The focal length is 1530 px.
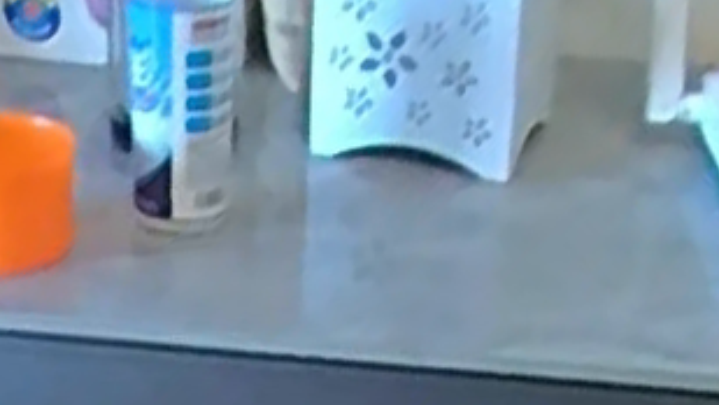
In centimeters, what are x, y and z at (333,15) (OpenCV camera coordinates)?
(-1.2, -8.9, 73.5)

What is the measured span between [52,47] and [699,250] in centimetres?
36.4

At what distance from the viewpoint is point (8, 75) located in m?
0.864

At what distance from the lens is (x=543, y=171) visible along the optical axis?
0.839 meters

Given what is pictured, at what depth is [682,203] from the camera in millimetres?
746

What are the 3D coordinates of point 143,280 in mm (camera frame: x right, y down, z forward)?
(-94, 34, 665)

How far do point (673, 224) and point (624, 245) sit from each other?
0.038 metres

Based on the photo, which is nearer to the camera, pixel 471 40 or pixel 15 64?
pixel 471 40

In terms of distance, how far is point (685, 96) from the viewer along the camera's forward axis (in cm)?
74.9

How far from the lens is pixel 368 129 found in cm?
74.5

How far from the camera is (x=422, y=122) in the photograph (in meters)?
0.737

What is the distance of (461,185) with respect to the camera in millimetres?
732

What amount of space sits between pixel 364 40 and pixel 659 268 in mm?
185

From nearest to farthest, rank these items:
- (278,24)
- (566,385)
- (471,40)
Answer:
1. (566,385)
2. (471,40)
3. (278,24)

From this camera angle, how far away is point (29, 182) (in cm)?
61.5

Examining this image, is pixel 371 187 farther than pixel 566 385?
Yes

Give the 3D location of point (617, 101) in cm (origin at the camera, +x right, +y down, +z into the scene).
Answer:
(13.2, -5.2, 78.8)

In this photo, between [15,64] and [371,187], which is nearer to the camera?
[371,187]

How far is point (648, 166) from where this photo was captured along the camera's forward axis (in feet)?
2.520

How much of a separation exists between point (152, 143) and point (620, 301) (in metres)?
0.266

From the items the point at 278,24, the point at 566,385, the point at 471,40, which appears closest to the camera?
the point at 566,385

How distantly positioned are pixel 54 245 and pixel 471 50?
0.216 m

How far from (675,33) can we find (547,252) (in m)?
0.150
